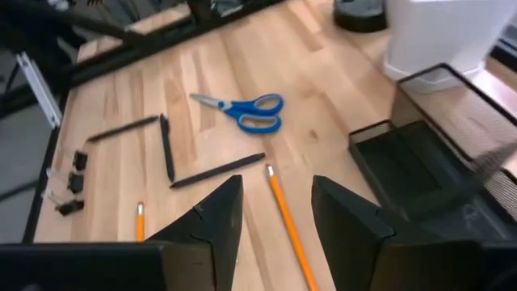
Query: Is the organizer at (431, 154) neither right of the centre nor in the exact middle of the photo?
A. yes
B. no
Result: B
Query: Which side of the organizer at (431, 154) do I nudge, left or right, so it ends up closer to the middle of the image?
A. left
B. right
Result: B
